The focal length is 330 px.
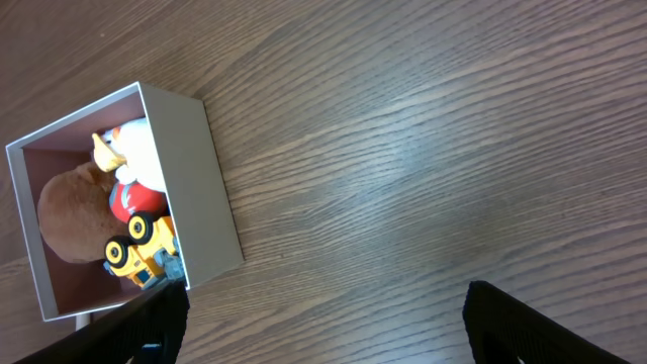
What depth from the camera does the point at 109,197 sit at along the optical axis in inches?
14.32

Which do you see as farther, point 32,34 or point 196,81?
point 32,34

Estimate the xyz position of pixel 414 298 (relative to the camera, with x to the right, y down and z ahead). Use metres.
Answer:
(0.091, 0.114, 0.315)

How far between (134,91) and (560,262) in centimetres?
41.0

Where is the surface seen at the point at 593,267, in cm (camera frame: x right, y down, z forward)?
(22.7, 7.2, 27.0)

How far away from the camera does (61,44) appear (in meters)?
0.450

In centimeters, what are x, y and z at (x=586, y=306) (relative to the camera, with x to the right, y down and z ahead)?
(22.3, 10.6, 27.2)

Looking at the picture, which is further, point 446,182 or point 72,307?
point 72,307

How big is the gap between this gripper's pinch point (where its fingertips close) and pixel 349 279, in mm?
250

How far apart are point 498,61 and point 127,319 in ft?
1.067

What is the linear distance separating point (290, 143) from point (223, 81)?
11.0 centimetres

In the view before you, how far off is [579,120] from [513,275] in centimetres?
14.3

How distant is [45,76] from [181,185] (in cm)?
33.8

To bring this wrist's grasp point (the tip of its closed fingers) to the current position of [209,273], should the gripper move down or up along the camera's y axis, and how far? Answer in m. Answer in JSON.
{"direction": "down", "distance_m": 0.053}

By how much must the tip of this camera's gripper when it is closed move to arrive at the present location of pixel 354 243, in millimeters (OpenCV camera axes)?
(34, 28, 237)

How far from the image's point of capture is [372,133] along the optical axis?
324mm

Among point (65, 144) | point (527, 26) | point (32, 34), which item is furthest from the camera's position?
point (32, 34)

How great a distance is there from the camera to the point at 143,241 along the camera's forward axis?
33.1cm

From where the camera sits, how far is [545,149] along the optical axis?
279 mm

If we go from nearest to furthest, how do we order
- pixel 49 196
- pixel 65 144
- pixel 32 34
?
pixel 49 196 → pixel 65 144 → pixel 32 34

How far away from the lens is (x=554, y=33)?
275mm

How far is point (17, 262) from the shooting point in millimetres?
486

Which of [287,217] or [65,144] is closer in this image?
[287,217]

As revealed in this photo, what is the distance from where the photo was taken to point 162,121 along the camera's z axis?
0.306m

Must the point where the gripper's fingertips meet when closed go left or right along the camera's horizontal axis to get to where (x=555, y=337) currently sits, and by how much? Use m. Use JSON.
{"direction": "right", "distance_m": 0.044}

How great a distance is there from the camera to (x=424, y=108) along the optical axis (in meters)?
0.308

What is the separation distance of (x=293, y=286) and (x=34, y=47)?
50.0 centimetres
